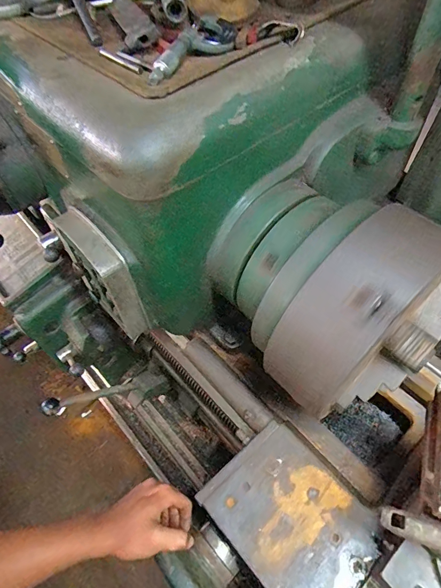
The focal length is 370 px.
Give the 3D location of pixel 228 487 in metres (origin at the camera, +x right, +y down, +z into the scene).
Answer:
(0.010, 0.240, 0.464)

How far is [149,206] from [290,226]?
0.503 ft

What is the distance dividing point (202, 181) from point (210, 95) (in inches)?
3.01

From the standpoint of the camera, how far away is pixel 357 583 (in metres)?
0.400

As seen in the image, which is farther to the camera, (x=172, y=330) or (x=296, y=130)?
(x=172, y=330)

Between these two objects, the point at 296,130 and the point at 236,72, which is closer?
the point at 236,72

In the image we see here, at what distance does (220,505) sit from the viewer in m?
0.452

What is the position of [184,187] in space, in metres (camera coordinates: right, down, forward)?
(-0.034, -0.102, 0.358)

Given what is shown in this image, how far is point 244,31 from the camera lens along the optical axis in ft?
1.339

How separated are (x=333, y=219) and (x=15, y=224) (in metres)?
0.617

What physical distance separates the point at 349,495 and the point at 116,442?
114.3 cm

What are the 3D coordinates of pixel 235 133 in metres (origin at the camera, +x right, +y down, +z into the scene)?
(0.014, -0.155, 0.362)

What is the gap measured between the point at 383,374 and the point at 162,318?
27.7 centimetres

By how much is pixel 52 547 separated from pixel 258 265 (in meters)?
0.381

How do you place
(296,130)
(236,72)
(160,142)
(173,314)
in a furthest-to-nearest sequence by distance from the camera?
(173,314), (296,130), (236,72), (160,142)

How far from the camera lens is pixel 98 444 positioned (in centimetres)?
141.5

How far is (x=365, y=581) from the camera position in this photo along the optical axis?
1.307 ft

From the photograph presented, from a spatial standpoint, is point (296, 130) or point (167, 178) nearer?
point (167, 178)

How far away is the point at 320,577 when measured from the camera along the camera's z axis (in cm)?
40.6

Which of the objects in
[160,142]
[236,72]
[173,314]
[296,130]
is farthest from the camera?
[173,314]

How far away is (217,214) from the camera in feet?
1.359

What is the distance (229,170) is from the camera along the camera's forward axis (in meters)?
0.386

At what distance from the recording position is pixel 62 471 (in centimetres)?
141.5
